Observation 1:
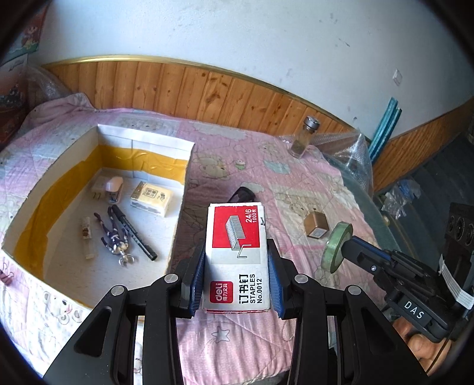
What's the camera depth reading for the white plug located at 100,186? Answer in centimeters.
31.2 cm
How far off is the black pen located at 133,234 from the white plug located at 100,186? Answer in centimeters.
14.2 cm
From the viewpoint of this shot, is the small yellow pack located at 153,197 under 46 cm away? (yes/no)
yes
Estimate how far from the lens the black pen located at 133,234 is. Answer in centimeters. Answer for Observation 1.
28.2 cm
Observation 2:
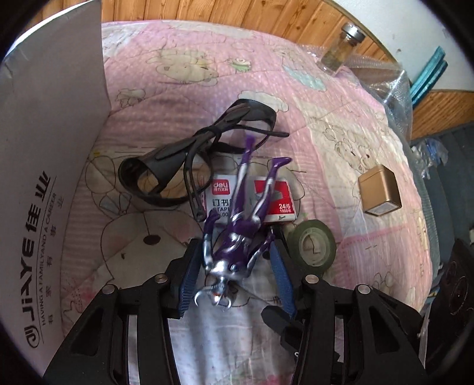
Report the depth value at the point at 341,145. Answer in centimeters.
22.9 cm
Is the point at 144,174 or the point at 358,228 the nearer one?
the point at 144,174
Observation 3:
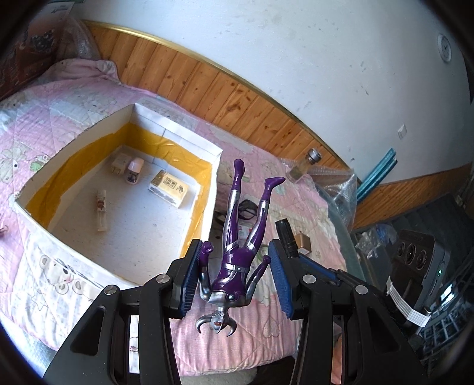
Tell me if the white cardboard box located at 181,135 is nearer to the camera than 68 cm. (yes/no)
yes
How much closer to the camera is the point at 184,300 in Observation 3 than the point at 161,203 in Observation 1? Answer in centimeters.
26.0 cm
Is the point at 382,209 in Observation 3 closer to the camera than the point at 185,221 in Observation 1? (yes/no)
no
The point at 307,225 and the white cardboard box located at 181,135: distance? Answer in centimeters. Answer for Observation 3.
53.6 cm
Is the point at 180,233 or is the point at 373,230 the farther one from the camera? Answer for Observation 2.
the point at 373,230
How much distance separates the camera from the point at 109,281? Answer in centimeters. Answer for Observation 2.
9.2 cm
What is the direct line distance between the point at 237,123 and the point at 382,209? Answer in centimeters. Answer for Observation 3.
167.3 cm
